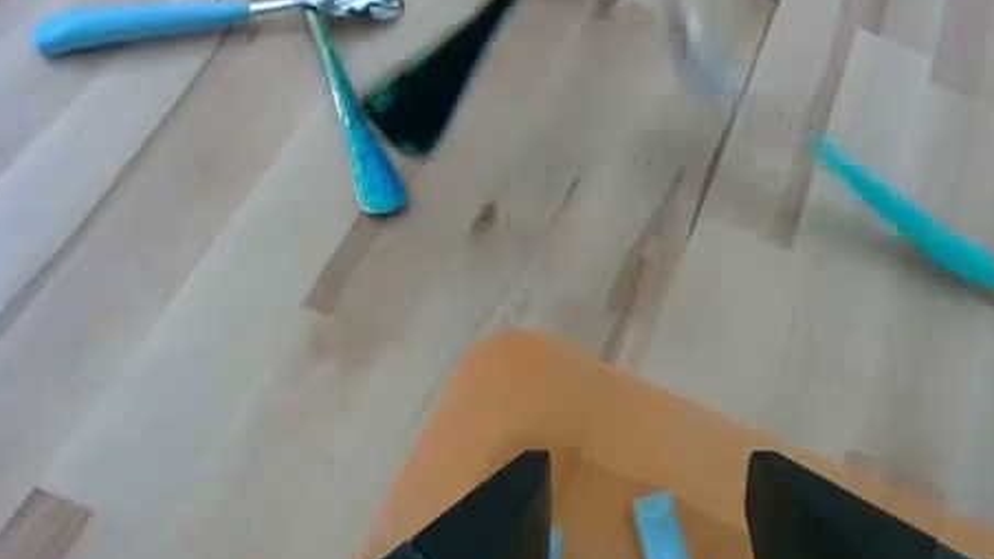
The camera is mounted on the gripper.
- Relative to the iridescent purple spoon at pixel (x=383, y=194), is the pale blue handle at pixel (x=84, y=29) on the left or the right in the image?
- left
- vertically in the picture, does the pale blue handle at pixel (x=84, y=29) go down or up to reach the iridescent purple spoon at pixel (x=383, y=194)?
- down
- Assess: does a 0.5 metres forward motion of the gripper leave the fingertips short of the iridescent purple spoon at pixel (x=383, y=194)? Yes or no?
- no
